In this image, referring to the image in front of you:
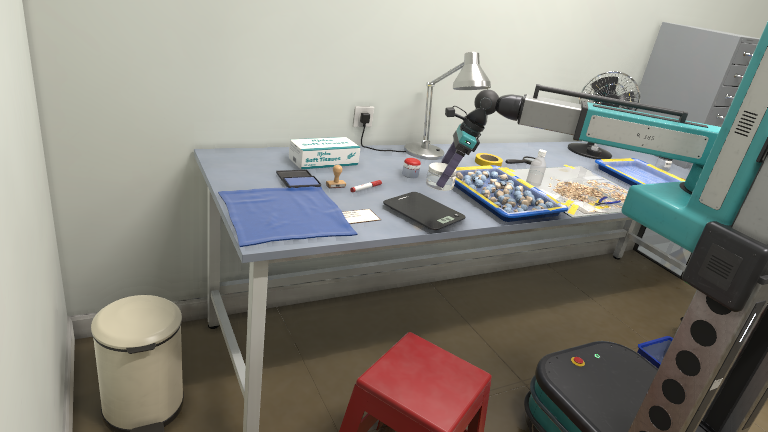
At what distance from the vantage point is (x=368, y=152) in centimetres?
209.9

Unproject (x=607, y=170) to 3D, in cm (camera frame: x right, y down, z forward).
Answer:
(97.7, -19.9, 230.2)

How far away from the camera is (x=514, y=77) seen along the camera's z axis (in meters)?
2.369

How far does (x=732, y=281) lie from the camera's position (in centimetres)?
119.9

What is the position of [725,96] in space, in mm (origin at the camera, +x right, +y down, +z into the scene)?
(1581, -553, 2438)

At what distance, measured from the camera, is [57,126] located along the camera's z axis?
1.652 metres

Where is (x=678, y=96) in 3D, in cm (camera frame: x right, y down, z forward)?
(143.2, -58.1, 255.9)

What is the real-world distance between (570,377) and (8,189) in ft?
5.502

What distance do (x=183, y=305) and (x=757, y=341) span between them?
1.979 m

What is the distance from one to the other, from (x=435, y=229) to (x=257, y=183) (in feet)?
1.933

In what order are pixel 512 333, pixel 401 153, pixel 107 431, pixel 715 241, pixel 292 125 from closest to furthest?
1. pixel 715 241
2. pixel 107 431
3. pixel 292 125
4. pixel 401 153
5. pixel 512 333

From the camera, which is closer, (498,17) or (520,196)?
(520,196)

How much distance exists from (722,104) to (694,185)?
134.2cm

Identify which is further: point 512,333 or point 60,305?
point 512,333

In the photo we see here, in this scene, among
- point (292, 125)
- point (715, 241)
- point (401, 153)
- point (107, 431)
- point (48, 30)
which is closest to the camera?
point (715, 241)

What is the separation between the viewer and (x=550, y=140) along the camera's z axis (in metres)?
2.652

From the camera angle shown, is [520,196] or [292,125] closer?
[520,196]

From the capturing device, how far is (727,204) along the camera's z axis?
1.219m

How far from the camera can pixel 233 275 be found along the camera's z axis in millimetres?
2184

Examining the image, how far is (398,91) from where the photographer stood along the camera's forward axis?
213.7 centimetres

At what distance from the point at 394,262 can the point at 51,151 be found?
1.411 metres

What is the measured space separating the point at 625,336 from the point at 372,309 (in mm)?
1227

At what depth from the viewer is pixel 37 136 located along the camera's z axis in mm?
1544
